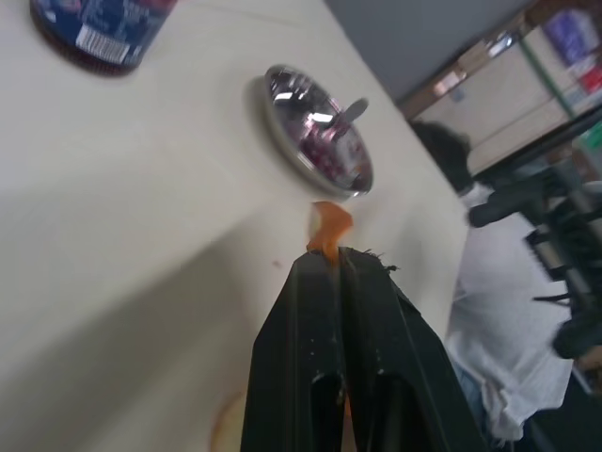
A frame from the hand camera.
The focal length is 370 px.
What's the distance to pixel (492, 207) from the camera position? Use cm.
20.8
Give the 3D distance separating pixel (279, 177) and pixel (536, 200). Use cm.
17.7
Out of pixel (359, 415) and pixel (279, 177), which is closer in?
pixel (359, 415)
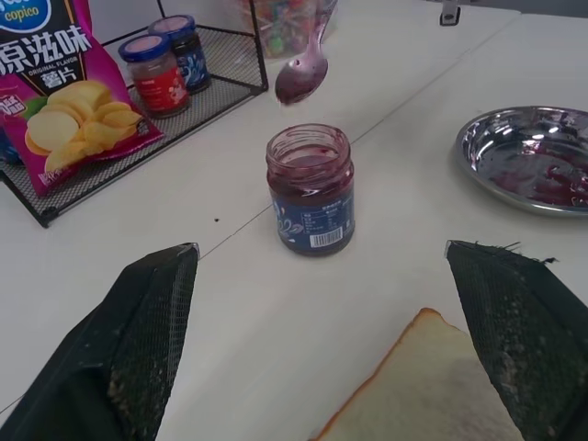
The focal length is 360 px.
What's the distance to pixel (155, 287) from the camera position? Use cm.
7.2
Give the 3D distance separating pixel (155, 287) and pixel (105, 112). Use cm.
33.3
Out of pixel (105, 112) and pixel (330, 415), which is closer in?
pixel (330, 415)
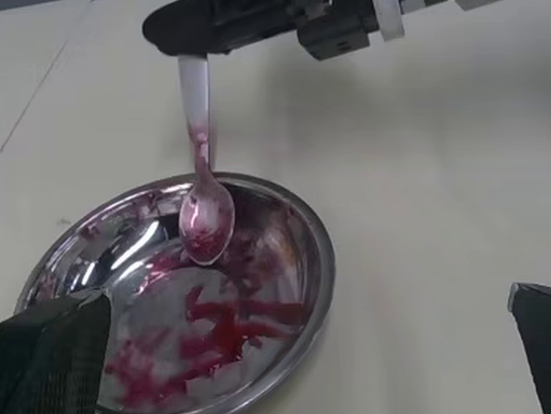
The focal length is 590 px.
What's the distance to pixel (95, 6) from the camera position? Use cm.
55.4
Give the 3D distance separating pixel (383, 371) and pixel (95, 6). Use cm.
46.5
Out of pixel (316, 275) and pixel (79, 215), which is closer in?
pixel (316, 275)
